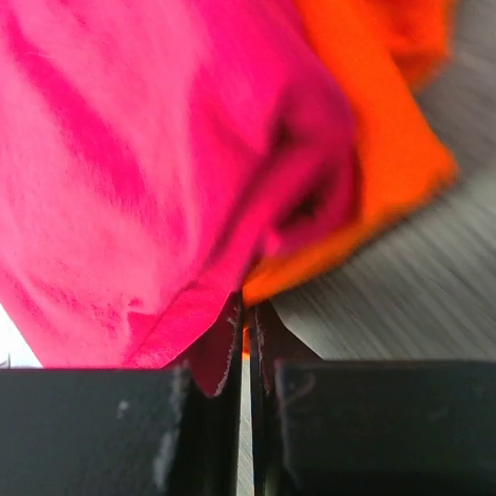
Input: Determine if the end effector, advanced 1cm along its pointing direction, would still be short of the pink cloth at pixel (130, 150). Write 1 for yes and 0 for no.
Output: 1
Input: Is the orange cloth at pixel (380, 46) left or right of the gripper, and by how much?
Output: Right 3.0cm.
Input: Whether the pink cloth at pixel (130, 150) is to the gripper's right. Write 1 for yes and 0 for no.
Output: 0
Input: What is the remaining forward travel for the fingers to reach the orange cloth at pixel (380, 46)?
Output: About 1.1cm.
